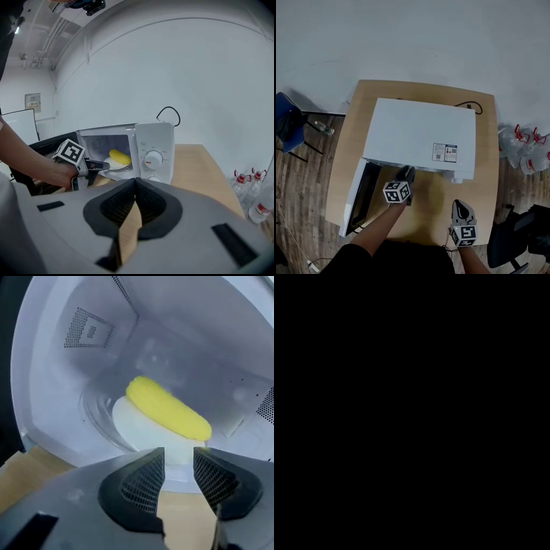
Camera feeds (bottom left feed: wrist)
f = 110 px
Report the depth value at the surface at (x=112, y=371). In inches, please. A rough figure will do. Return JSON.
=> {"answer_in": 11}
In terms of depth, which comes first from the camera: the surface at (x=266, y=456) or the surface at (x=108, y=361)? Return JSON.
=> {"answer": "surface at (x=266, y=456)"}
Give an estimate of the distance between the surface at (x=198, y=371) and the surface at (x=112, y=371). In inches, please. A rough figure will do. Return JSON.
=> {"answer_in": 9}
Tell me the distance between the surface at (x=108, y=361) and the surface at (x=149, y=344). In inches, please. A rough figure will do. Return JSON.
=> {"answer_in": 4}
Less than 20 inches from the camera: is that where the surface at (x=149, y=344) is? Return JSON.
=> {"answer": true}
camera to the surface at (x=149, y=326) distance pls
In inches, please. A rough figure will do. Return JSON.
=> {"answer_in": 9}
camera to the surface at (x=198, y=371) distance pls
In inches, please. A rough figure will do. Return JSON.
=> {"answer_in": 10}
Guess how far the surface at (x=161, y=336) is from the lens. In inches, please. A rough figure will do. Return JSON.
=> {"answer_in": 9}
